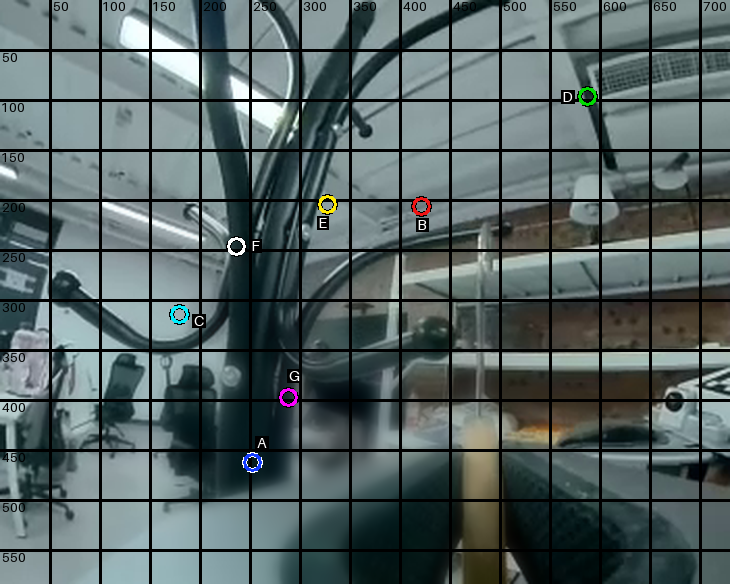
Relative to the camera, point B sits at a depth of 2.96 meters.
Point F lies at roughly 0.19 meters from the camera.
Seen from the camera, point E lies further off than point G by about 2.85 meters.
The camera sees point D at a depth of 1.21 meters.
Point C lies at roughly 5.03 meters from the camera.
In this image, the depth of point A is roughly 0.19 meters.
